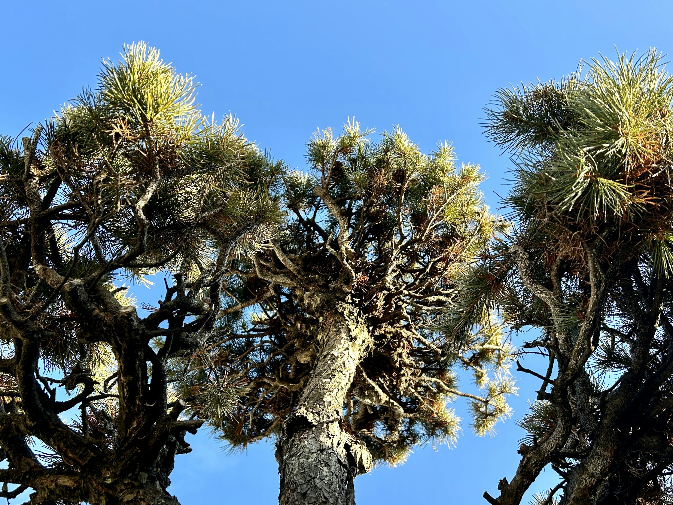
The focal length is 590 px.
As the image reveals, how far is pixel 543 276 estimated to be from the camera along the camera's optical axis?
12.7 feet

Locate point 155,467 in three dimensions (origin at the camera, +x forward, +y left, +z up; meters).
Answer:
(2.75, 0.85, -1.02)

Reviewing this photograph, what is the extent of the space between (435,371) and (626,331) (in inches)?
82.9

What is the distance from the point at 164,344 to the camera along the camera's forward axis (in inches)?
115

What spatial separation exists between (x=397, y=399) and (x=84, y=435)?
3.16 m

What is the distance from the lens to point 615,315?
12.9 ft

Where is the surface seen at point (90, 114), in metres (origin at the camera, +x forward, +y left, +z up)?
(3.35, 1.40, 0.78)

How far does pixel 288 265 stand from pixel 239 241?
1145 millimetres

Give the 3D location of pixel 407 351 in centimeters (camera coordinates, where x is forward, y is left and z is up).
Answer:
(511, -62, -86)

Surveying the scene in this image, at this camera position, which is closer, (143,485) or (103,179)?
(143,485)

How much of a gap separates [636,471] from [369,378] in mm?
2044

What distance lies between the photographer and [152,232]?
3745 millimetres

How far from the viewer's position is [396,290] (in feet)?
16.0

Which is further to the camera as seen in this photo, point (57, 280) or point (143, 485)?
point (57, 280)

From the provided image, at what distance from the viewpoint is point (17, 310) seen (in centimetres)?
267

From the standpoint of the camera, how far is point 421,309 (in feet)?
16.9

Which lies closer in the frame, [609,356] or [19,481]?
[19,481]

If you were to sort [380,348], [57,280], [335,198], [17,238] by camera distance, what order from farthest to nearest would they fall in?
[335,198] > [380,348] > [17,238] > [57,280]

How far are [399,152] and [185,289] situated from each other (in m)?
2.90

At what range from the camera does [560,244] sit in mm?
3227

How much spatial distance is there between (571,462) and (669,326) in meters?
1.37

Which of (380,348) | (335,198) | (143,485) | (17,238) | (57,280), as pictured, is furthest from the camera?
(335,198)

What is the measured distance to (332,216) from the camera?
5896 mm
